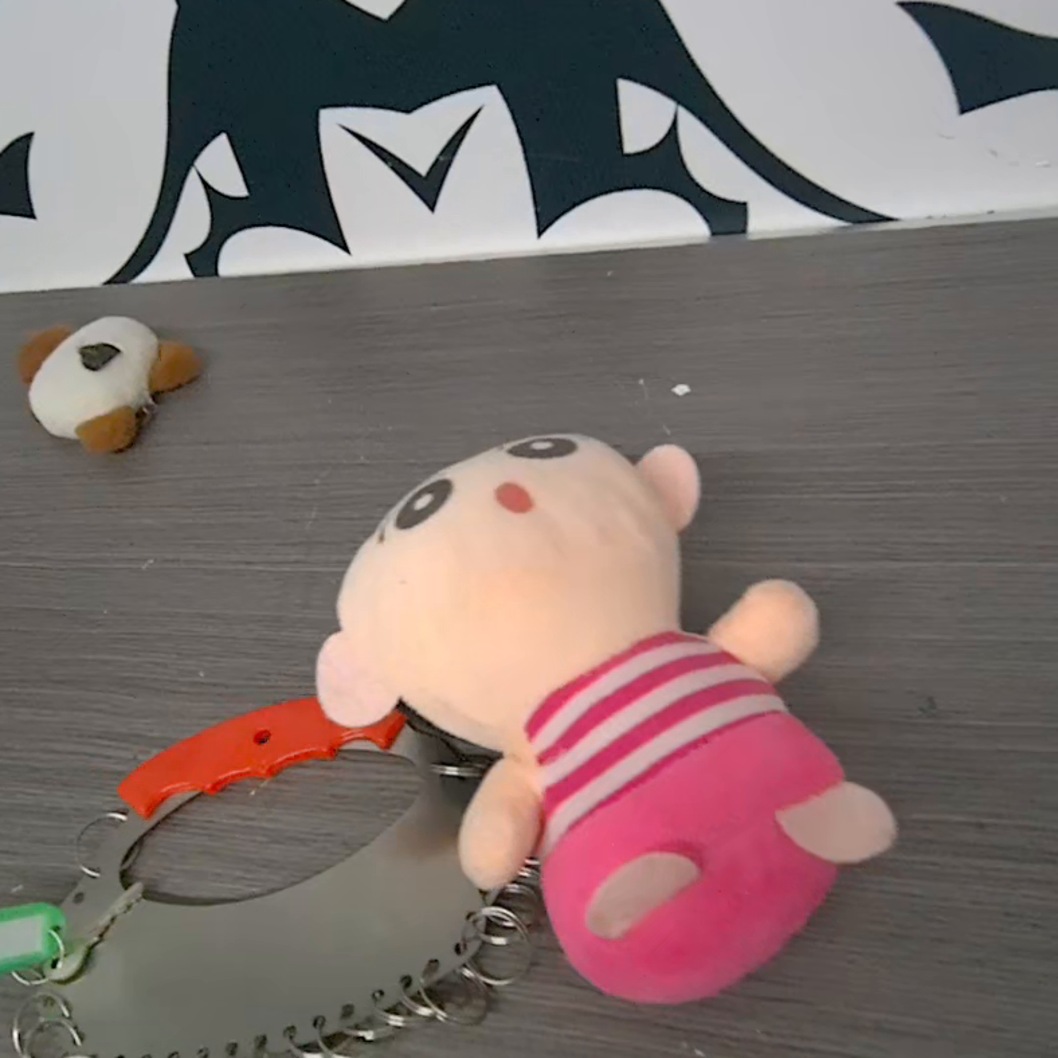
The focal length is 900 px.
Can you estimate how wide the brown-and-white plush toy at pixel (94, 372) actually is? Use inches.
My estimate is 2.9 inches.
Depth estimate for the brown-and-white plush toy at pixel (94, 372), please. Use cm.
Depth: 47.6 centimetres.
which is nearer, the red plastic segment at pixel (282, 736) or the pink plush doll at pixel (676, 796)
The pink plush doll is closest.
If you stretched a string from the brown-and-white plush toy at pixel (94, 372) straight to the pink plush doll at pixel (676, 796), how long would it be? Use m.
Around 0.388 metres, point to point.
